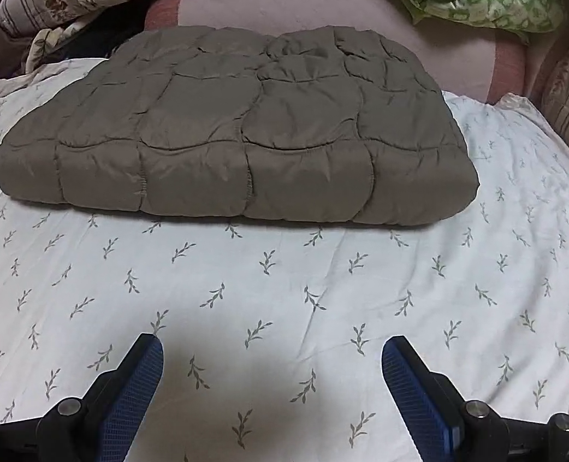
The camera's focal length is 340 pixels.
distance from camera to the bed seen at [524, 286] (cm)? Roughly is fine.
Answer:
26 centimetres from the camera.
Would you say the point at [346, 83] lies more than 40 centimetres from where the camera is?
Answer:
No.
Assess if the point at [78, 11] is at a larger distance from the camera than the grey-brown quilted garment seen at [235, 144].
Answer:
Yes.
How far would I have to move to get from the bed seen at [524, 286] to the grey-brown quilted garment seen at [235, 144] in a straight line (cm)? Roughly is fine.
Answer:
Around 30 centimetres, point to point.
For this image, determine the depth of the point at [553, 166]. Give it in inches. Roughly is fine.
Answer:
The point at [553, 166] sits about 16 inches away.
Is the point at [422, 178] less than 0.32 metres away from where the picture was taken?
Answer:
Yes.
